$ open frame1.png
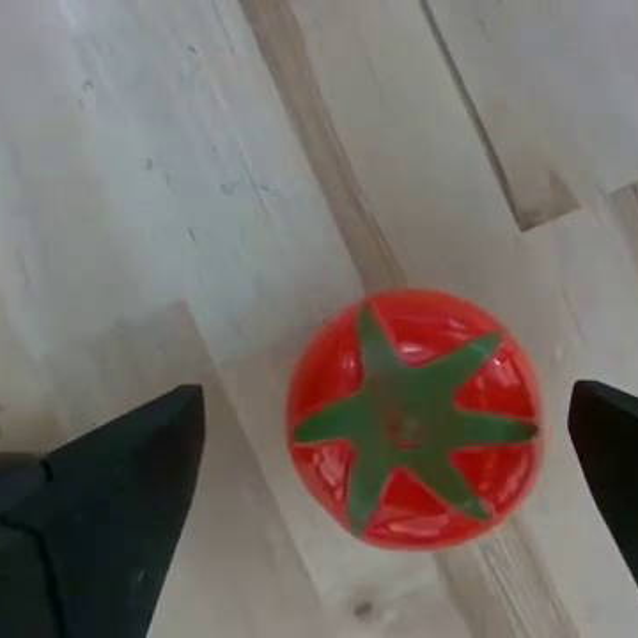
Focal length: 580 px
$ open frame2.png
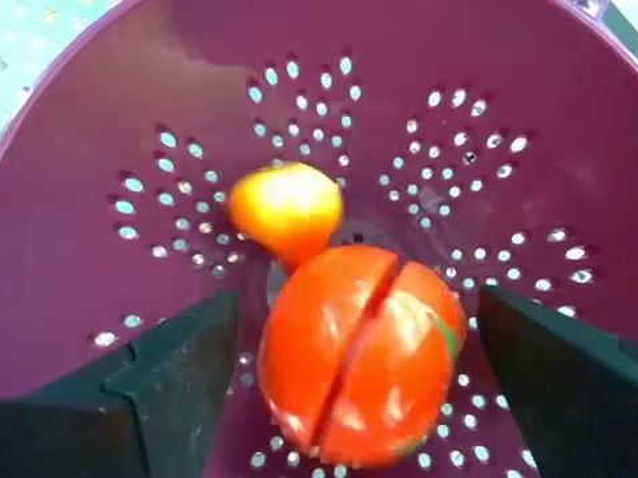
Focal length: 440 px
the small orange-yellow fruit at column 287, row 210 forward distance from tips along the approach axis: 2 cm.
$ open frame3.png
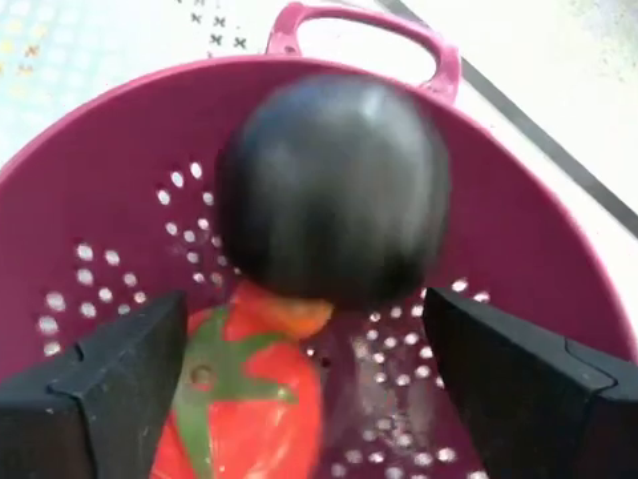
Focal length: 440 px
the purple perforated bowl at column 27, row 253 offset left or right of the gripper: Left: 7 cm.
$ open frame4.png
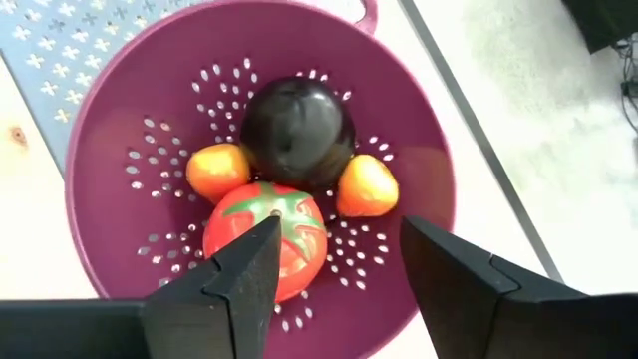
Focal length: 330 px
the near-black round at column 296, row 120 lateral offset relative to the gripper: Left: 2 cm.
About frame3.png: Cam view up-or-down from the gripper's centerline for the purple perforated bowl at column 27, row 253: Up.
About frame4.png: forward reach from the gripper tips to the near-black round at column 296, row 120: 4 cm.
